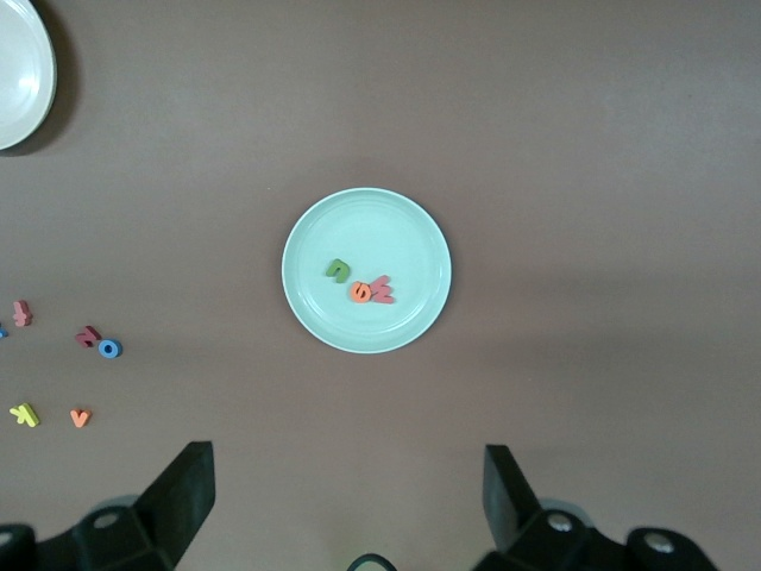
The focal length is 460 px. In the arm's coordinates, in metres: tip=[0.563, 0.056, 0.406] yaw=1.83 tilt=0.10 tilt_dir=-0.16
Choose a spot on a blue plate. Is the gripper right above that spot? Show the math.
Blue plate: at (376, 231)
Spot straight below the gripper: (384, 269)
Error right in the image ≈ -0.009 m
Error up in the image ≈ 0.046 m
Image right, in the arm's axes = (cos(yaw), sin(yaw)) = (cos(1.83), sin(1.83)) = (-0.256, 0.967)
Image up, in the arm's axes = (-sin(yaw), cos(yaw)) = (-0.967, -0.256)
Move = error right × image right + error up × image up = -0.009 × (-0.256, 0.967) + 0.046 × (-0.967, -0.256) = (-0.042, -0.020) m
Goal = tip + move = (0.563, 0.056) + (-0.042, -0.020) = (0.521, 0.036) m
Length of the move = √((-0.042)² + (-0.020)²) = 0.047 m
Lined up (within 0.02 m)? 0.047 ≥ 0.02, so no
